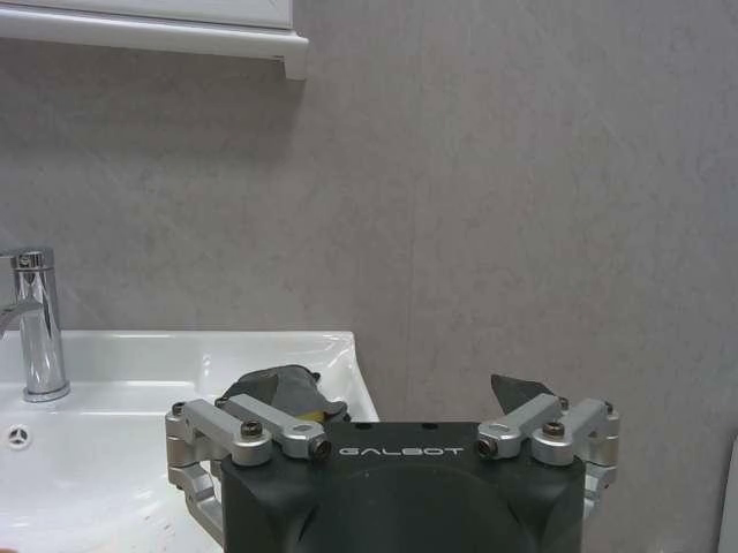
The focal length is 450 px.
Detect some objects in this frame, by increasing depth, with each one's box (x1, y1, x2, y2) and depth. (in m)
- white cabinet: [0, 0, 309, 79]; 0.520 m
- white ceramic sink: [0, 332, 377, 553]; 0.532 m
- chrome faucet: [0, 247, 70, 402]; 0.538 m

